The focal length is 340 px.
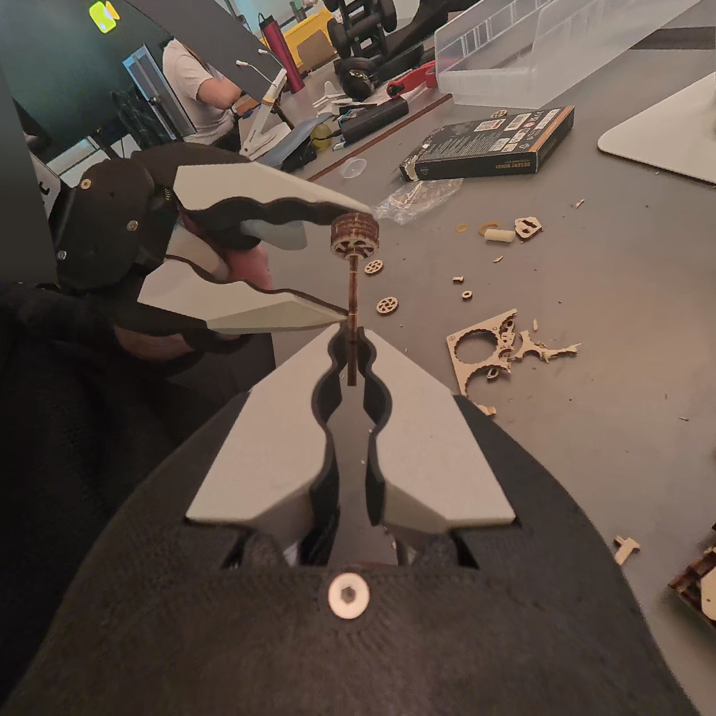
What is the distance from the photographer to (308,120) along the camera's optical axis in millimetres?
759

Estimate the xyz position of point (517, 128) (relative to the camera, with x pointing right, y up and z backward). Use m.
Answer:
(0.184, 0.264, -0.396)

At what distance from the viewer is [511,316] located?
0.841 feet

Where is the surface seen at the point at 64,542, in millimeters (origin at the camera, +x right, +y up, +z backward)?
(-140, -88, -161)

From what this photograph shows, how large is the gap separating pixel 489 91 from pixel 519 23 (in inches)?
7.45

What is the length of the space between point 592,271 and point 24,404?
38.5 cm

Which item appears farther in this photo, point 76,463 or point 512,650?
point 76,463

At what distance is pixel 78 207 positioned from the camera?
175 millimetres

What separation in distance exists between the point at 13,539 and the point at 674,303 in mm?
382

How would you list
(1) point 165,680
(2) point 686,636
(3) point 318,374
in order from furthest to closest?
(2) point 686,636 > (3) point 318,374 > (1) point 165,680

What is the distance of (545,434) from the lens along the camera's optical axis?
0.205 meters

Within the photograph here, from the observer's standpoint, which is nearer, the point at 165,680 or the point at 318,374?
the point at 165,680

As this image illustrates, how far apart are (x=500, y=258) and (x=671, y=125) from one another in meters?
0.206

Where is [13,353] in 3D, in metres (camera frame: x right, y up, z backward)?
(-0.201, 0.003, -0.196)

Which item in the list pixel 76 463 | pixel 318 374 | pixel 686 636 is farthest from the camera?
pixel 76 463

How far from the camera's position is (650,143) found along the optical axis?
1.055ft

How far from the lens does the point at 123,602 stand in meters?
0.051

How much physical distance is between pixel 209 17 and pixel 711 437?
1253 millimetres

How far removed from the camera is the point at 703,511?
157 mm

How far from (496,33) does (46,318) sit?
0.741 m

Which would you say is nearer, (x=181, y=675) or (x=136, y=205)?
(x=181, y=675)

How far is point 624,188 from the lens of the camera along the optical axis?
0.304 meters

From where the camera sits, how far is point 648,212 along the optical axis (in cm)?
27.7
